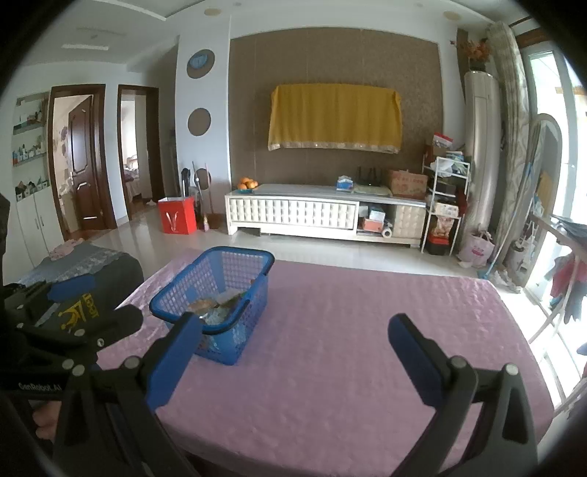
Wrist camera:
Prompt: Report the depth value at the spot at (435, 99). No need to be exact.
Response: 135 centimeters

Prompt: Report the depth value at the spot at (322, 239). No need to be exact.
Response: 183 centimeters

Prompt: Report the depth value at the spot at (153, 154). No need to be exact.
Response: 276 centimeters

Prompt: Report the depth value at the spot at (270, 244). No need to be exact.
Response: 177 centimeters

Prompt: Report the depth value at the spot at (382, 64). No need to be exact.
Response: 132 centimeters

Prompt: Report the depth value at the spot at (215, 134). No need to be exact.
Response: 186 centimeters

